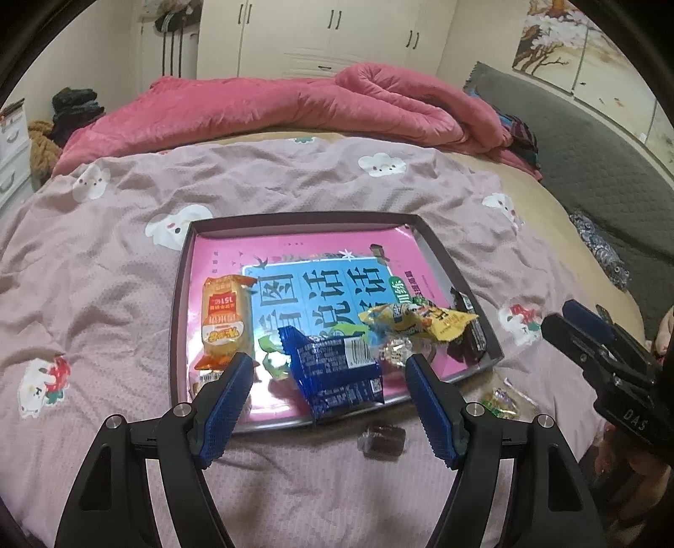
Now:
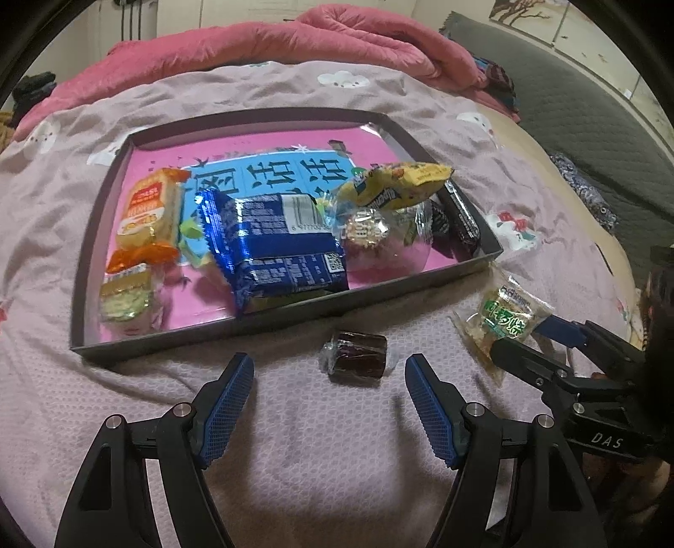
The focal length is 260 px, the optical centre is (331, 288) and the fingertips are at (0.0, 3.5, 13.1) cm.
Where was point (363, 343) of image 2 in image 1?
[390, 434]
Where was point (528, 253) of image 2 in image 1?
[529, 348]
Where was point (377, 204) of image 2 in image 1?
[409, 332]
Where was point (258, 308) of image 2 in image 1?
[325, 417]
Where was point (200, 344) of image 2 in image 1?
[277, 432]
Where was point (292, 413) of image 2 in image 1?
[338, 477]
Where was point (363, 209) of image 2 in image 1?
[398, 336]
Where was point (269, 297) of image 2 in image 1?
[333, 412]
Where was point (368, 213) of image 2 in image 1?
[402, 340]
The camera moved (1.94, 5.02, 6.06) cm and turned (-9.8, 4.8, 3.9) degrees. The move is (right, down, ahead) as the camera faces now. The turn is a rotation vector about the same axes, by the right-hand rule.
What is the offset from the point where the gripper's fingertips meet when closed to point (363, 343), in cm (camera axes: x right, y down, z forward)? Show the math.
In image 1: (390, 434)
Lens distortion: too large to triangulate
Depth ≈ 13.5 cm
Right of the camera = (x - centre x) * depth / focal length = (363 - 331) * 13.5 / 260 = 1.7 cm
Down from the camera = (y - centre y) * depth / focal length = (343 - 288) * 13.5 / 260 = 2.9 cm
Offset = (right, down, depth) - fingertips = (1.7, 2.9, 13.5) - (0.0, 3.5, 13.1) = (1.7, -0.6, 0.4) cm
Is that point where the fingertips would close? maybe
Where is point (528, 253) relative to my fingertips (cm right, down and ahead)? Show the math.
In image 1: (529, 348)
Lens distortion: too large to triangulate
Depth ≈ 22.1 cm
Right of the camera ≈ 21.4 cm
Down from the camera ≈ -3.8 cm
Offset = (right, down, depth) - fingertips = (21.4, -3.8, 22.1) - (0.0, 3.5, 13.1) = (21.4, -7.3, 9.0) cm
Is that point where the fingertips would close? no
